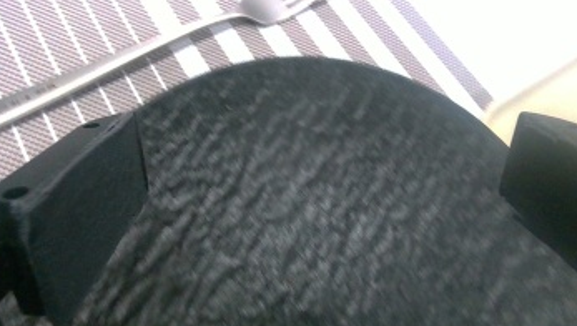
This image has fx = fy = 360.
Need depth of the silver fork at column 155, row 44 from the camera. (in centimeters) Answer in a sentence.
From the viewpoint of this photo, the silver fork at column 155, row 44 is 18 cm away.
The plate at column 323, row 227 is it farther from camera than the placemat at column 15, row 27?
nope
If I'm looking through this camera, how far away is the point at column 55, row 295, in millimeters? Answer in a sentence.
The camera sees the point at column 55, row 295 at a depth of 62 mm.
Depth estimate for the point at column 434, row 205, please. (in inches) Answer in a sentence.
The camera is separated from the point at column 434, row 205 by 6 in.
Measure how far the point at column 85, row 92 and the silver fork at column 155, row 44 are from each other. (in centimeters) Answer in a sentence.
The vector from the point at column 85, row 92 to the silver fork at column 155, row 44 has a length of 4 cm.
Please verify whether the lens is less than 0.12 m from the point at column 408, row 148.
nope
